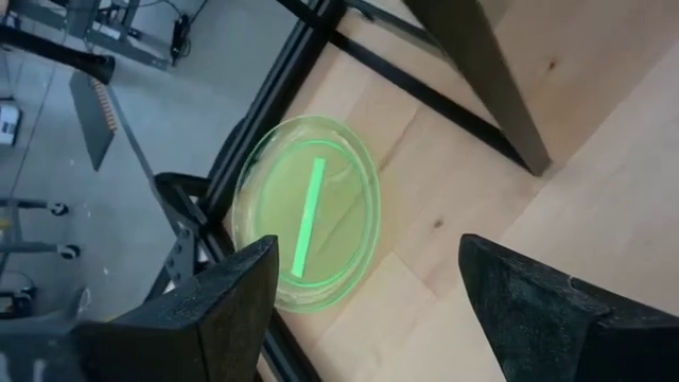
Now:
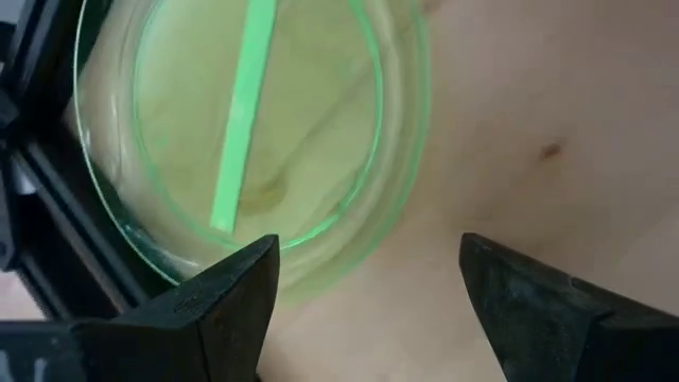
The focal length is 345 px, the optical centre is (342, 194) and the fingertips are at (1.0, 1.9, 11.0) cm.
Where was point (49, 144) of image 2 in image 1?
[216, 233]
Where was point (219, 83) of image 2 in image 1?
[299, 201]
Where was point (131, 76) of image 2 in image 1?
[259, 199]
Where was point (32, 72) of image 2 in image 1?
[215, 199]
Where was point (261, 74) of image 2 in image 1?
[317, 196]
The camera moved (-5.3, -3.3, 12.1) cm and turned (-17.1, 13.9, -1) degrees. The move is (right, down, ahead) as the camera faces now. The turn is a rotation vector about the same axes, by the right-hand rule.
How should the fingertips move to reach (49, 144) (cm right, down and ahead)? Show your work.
Same point in image 1: (216, 233)
Lens distortion: small
Without the rotation = (216, 233) rotated by (17.1, -13.9, 1) degrees = (107, 123)
Shift in x = 107 - 49 = 58 px
Pixels from centre = 107 - 342 = -235 px
Depth = (focal length × move right - pixels from centre × move ahead) / shift = (345 × (-5.3) - (-235) × 12.1) / 58 = (-1828.5 - (-2843.5)) / 58 = 1015 / 58 = 17.5 cm
Right of the camera ≈ -15.1 cm
Down from the camera ≈ -2.6 cm
Offset = (right, down, depth) - fingertips = (-15.1, -2.6, 17.5) - (1.0, 1.9, 11.0) = (-16.1, -4.5, 6.5) cm
Between the fingers? no
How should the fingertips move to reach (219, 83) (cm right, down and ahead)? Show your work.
Same point in image 1: (299, 201)
Lens distortion: small
Without the rotation = (299, 201) rotated by (17.1, -13.9, 1) degrees = (206, 90)
Shift in x = 206 - 219 = -13 px
Pixels from centre = 206 - 342 = -136 px
Depth = (focal length × move right - pixels from centre × move ahead) / shift = (345 × (-5.3) - (-136) × 12.1) / (-13) = (-1828.5 - (-1645.6)) / (-13) = -182.9 / (-13) = 14.1 cm
Right of the camera = (x - centre x) × depth / focal length = (219 - 342) × 14.1 / 345 = -5.0 cm
Down from the camera = (y - centre y) × depth / focal length = (83 - 194) × 14.1 / 345 = -4.5 cm
Offset = (right, down, depth) - fingertips = (-5.0, -4.5, 14.1) - (1.0, 1.9, 11.0) = (-6.0, -6.4, 3.1) cm
Between the fingers? no
